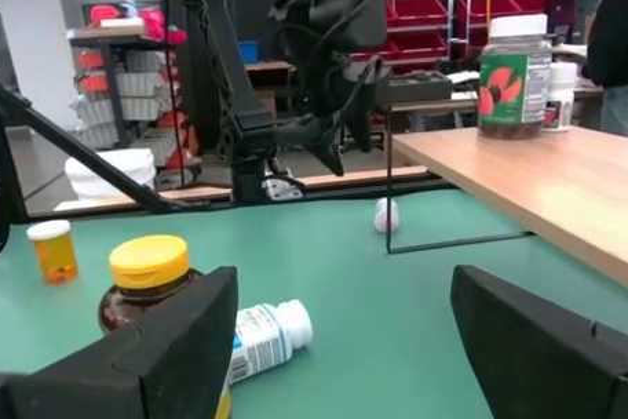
Nudge the white bottle seen at x=273, y=328 a little rightward in the picture: are the small amber bottle seen at x=153, y=273 and the white bottle seen at x=273, y=328 then further apart or closer together?
Answer: Further apart
If the small amber bottle seen at x=153, y=273 were pushed to the right in the image, would it end up nearer the photo's centre?
Answer: Yes
